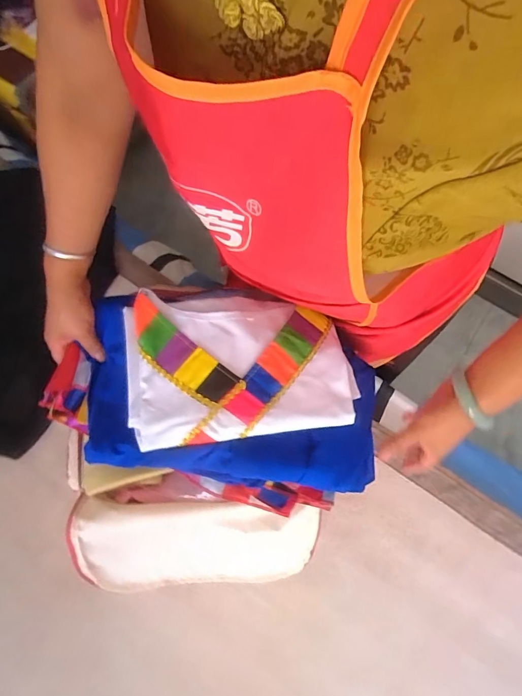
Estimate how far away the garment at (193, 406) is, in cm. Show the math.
Opposite edges: (91, 372), (375, 401)
Physical size ~ 36.3 cm
Apparent size = sqrt((375 - 91)**2 + (401 - 372)**2) = 285 px
Focal length ~ 410 px
Distance = focal length * physical size / apparent size = 410 * 36.3 / 285 = 52.2 cm
